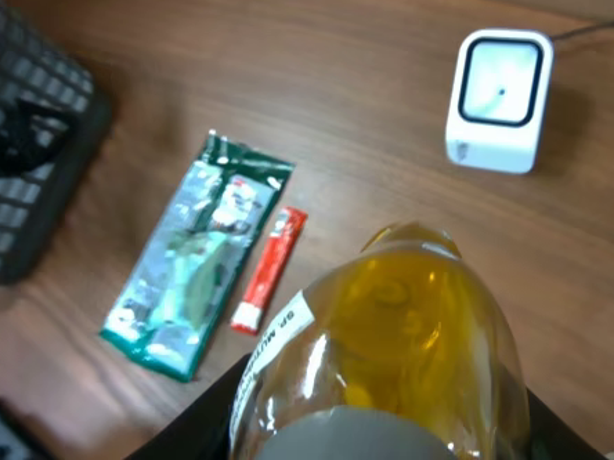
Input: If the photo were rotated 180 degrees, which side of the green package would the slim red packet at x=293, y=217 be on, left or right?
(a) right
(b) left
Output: b
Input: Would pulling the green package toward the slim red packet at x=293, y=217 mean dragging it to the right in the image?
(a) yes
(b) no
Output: a
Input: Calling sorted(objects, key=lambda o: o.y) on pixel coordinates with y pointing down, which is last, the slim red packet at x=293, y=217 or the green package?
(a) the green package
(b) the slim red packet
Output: a
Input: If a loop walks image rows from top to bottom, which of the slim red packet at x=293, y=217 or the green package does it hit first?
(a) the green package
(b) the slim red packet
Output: b
